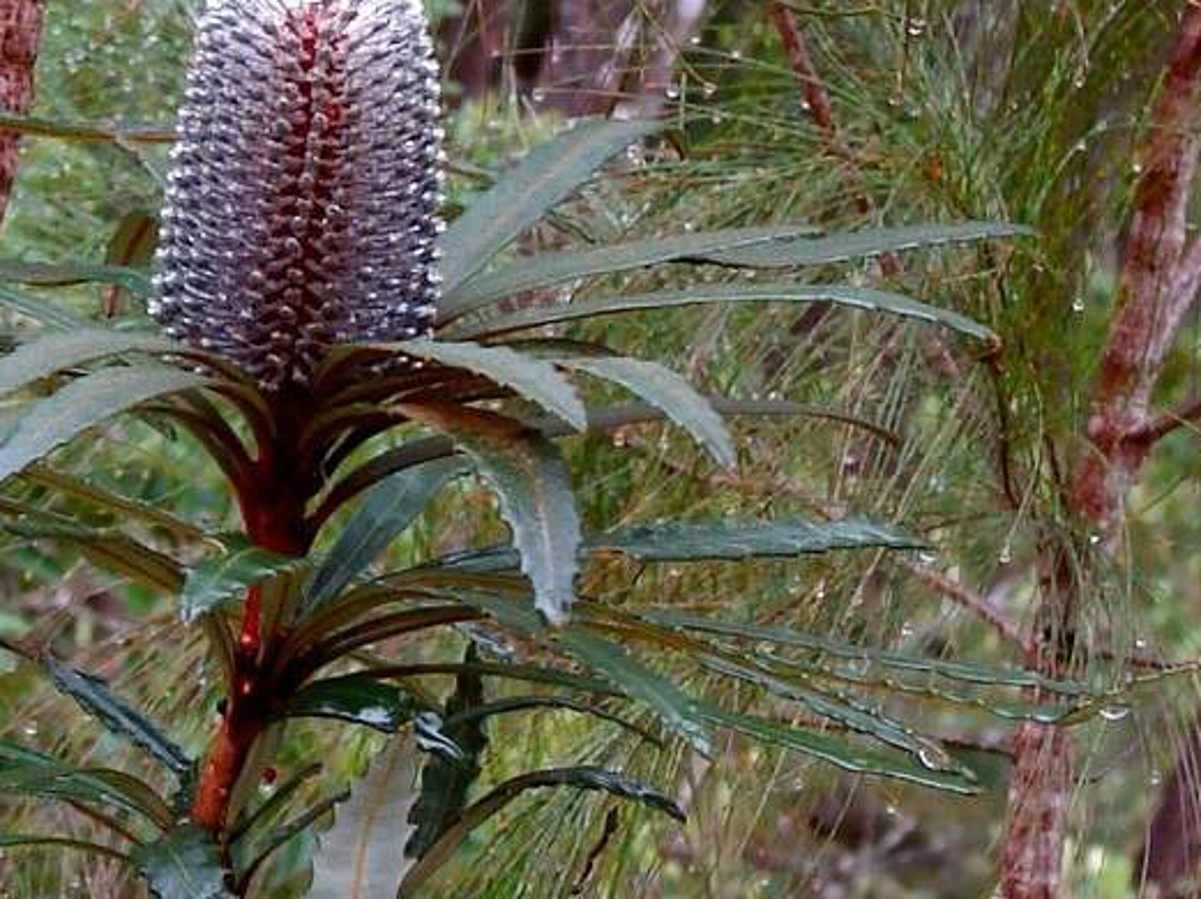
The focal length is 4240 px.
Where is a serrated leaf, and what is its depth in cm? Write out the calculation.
Location: (722, 250)
Endpoints: (462, 293), (1024, 231)
Apparent size = sqrt((1024 - 462)^2 + (293 - 231)^2) = 565 px
Physical size: about 15.5 cm
Depth = focal length * physical size / apparent size = 4240 * 15.5 / 565 = 116.3 cm
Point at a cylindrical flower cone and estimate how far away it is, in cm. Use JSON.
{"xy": [305, 171], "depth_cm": 114.3}
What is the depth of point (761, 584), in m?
1.572
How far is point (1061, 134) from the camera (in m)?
1.561
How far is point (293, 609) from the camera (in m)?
1.201
